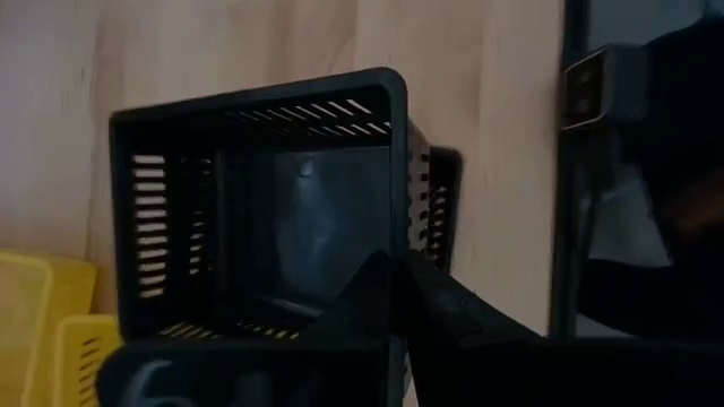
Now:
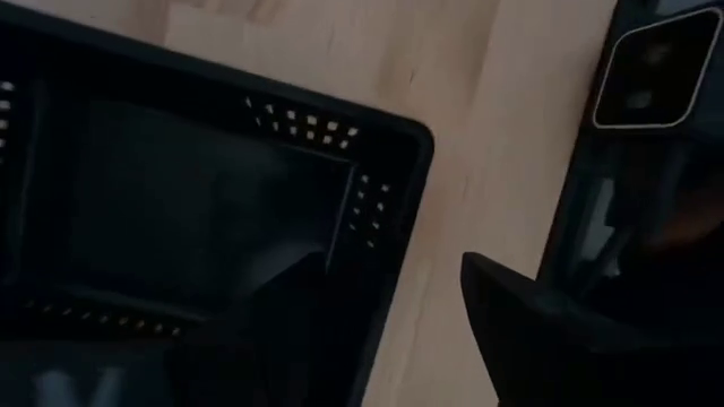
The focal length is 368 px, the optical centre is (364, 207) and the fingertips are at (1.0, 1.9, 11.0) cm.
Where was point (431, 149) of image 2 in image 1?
[462, 163]
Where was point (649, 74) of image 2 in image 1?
[584, 89]
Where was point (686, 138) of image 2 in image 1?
[612, 124]
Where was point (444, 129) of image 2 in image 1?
[464, 147]
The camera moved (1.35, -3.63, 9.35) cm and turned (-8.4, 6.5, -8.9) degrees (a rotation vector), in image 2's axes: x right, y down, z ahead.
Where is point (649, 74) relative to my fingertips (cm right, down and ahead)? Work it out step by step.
In image 1: (584, 89)
Lens distortion: small
With the camera's turn undone = (584, 89) rotated by (8.4, -6.5, 8.9) degrees = (559, 69)
Parallax in x = 559 - 649 = -90 px
Pixels from centre = 559 - 364 = 195 px
Depth = (focal length × move right - pixels from centre × move ahead) / parallax = (368 × 1.35 - 195 × 9.35) / (-90) = (496.8 - 1823.25) / (-90) = -1326.45 / (-90) = 14.7 cm
Right of the camera ≈ 11.6 cm
Down from the camera ≈ -5.4 cm
From the fingertips = (right, down, depth) - fingertips = (11.6, -5.4, 14.7) - (1.0, 1.9, 11.0) = (10.6, -7.3, 3.7) cm
Between the fingers? no
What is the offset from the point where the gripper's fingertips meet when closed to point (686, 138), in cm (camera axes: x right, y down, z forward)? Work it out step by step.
In image 1: (612, 124)
Lens distortion: small
With the camera's turn undone = (612, 124) rotated by (8.4, -6.5, 8.9) degrees = (576, 109)
Parallax in x = 576 - 686 = -110 px
Pixels from centre = 576 - 364 = 212 px
Depth = (focal length × move right - pixels from centre × move ahead) / parallax = (368 × 1.35 - 212 × 9.35) / (-110) = (496.8 - 1982.2) / (-110) = -1485.4 / (-110) = 13.5 cm
Right of the camera ≈ 12.0 cm
Down from the camera ≈ -2.6 cm
From the fingertips = (right, down, depth) - fingertips = (12.0, -2.6, 13.5) - (1.0, 1.9, 11.0) = (11.0, -4.5, 2.5) cm
Between the fingers? no
